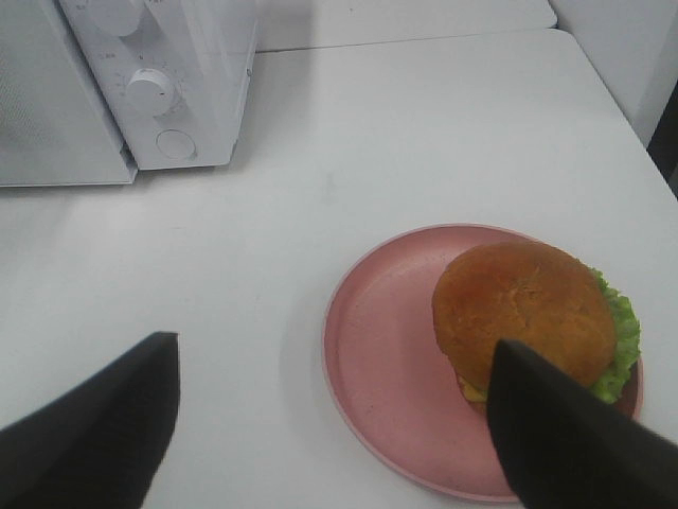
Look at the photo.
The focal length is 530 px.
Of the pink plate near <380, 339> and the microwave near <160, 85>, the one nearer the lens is the pink plate.
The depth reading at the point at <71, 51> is 436 mm.
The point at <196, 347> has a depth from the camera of 401 mm.
